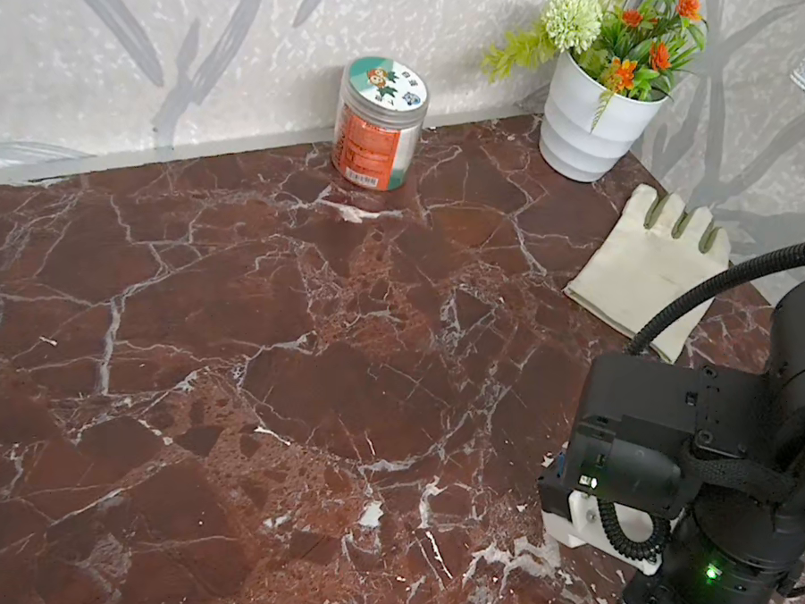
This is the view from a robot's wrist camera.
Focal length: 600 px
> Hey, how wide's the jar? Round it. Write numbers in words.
eight centimetres
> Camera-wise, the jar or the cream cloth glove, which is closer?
the jar
